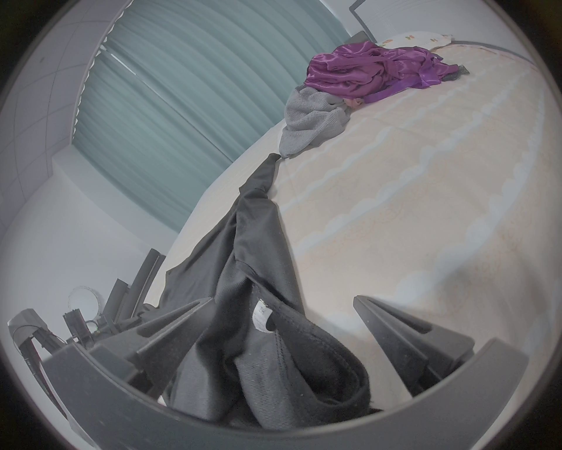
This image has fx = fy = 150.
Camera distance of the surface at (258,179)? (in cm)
The depth is 26.7 cm.

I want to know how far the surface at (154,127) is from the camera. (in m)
It's about 1.157 m away.

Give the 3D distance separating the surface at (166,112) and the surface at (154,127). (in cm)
Roughly 23.9 cm.

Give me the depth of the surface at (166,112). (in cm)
The depth is 108.1 cm.

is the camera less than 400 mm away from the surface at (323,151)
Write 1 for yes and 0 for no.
1

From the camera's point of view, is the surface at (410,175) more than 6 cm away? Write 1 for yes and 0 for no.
1

